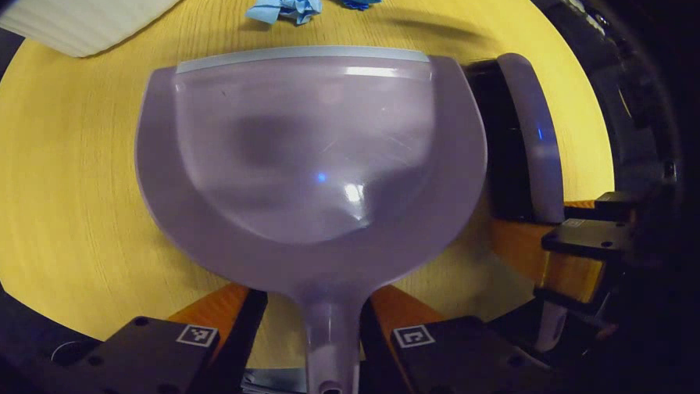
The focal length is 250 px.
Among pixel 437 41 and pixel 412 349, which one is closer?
pixel 412 349

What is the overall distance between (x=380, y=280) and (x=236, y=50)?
194mm

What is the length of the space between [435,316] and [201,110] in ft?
0.616

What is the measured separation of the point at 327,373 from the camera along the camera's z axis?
8.5 cm

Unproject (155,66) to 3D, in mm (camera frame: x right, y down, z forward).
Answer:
(-146, -117, 124)

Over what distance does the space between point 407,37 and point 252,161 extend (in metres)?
0.174

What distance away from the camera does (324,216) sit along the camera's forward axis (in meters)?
0.148

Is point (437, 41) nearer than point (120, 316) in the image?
No

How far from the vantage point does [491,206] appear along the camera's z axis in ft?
0.600

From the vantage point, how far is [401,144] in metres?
0.157

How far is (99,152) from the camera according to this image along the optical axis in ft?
0.376

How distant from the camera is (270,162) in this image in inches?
5.65

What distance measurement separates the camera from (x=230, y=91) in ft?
0.439

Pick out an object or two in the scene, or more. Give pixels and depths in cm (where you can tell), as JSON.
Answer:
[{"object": "translucent lilac dustpan", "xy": [310, 153], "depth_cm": 14.8}, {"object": "yellow wooden desktop", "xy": [64, 200]}]

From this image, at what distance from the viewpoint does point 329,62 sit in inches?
5.57

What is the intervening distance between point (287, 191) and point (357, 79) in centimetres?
9.5

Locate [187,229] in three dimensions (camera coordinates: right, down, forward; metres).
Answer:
(-0.085, 0.021, 0.111)

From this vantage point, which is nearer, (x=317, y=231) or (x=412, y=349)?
(x=412, y=349)
